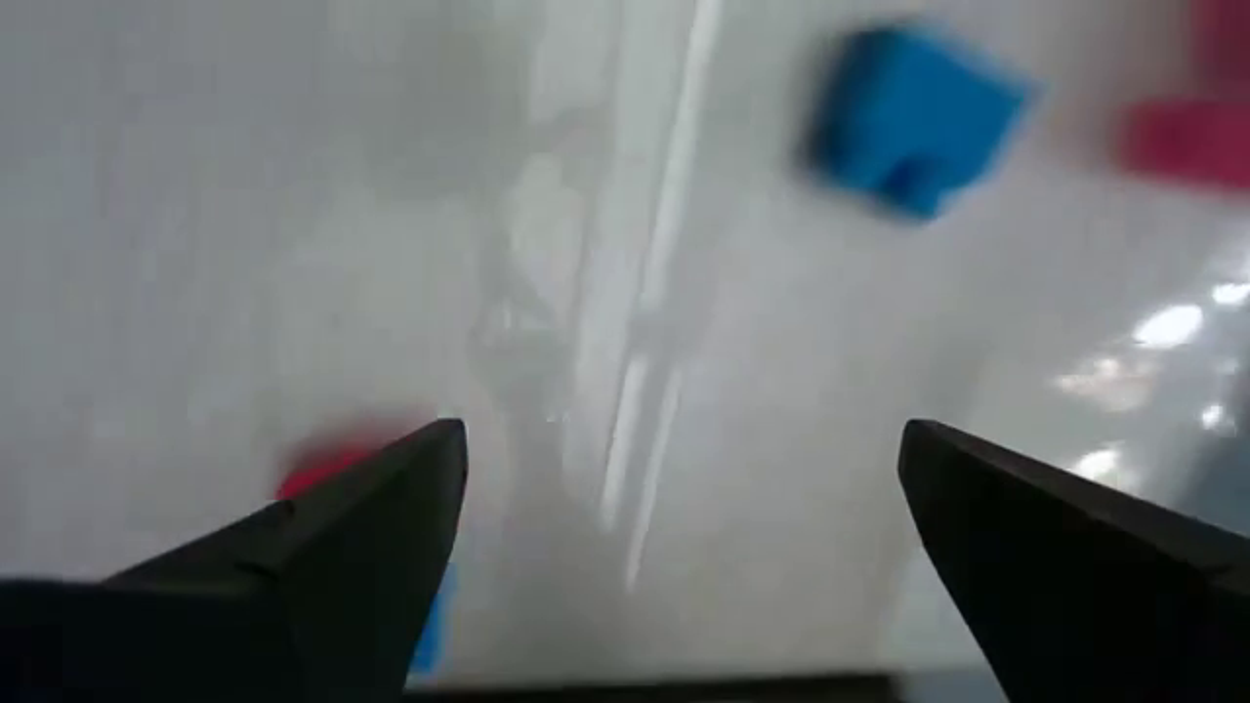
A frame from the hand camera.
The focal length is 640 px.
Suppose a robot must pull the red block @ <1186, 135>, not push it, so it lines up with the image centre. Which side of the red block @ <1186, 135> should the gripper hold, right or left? left
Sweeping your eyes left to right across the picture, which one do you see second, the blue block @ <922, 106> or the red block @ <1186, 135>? the red block
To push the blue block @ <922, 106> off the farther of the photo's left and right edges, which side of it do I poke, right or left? right
